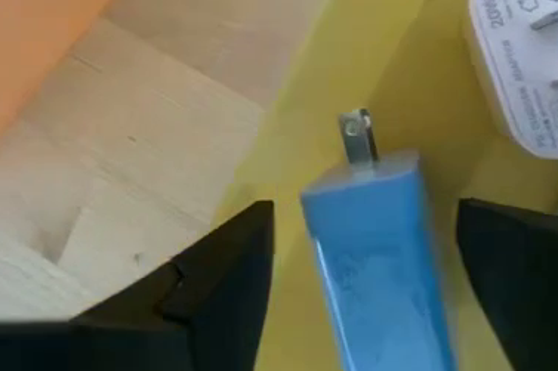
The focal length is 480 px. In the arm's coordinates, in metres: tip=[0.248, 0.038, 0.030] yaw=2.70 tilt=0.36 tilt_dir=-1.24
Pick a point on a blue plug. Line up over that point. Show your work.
Blue plug: pixel (376, 263)
Spot straight below the gripper: (372, 220)
Offset right in the image ≈ 0.002 m
Offset up in the image ≈ -0.008 m
Image right, in the arm's axes = (cos(yaw), sin(yaw)) = (cos(2.70), sin(2.70)) = (-0.904, 0.427)
Image up, in the arm's axes = (-sin(yaw), cos(yaw)) = (-0.427, -0.904)
Move = offset right × image right + offset up × image up = 0.002 × (-0.904, 0.427) + (-0.008) × (-0.427, -0.904) = (0.002, 0.008) m
Target = tip + move = (0.248, 0.038) + (0.002, 0.008) = (0.250, 0.046) m
Length of the move = √(0.002² + 0.008²) = 0.008 m
Lined up already (within 0.02 m)? 0.008 < 0.02, so yes
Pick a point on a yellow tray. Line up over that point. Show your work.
Yellow tray: pixel (449, 68)
Spot straight below the gripper: (372, 220)
Offset right in the image ≈ 0.015 m
Offset up in the image ≈ 0.036 m
Image right, in the arm's axes = (cos(yaw), sin(yaw)) = (cos(2.70), sin(2.70)) = (-0.904, 0.427)
Image up, in the arm's axes = (-sin(yaw), cos(yaw)) = (-0.427, -0.904)
Move = offset right × image right + offset up × image up = 0.015 × (-0.904, 0.427) + 0.036 × (-0.427, -0.904) = (-0.029, -0.026) m
Target = tip + move = (0.248, 0.038) + (-0.029, -0.026) = (0.219, 0.012) m
Length of the move = √((-0.029)² + (-0.026)²) = 0.039 m
Lined up already (within 0.02 m)? 0.039 ≥ 0.02, so no
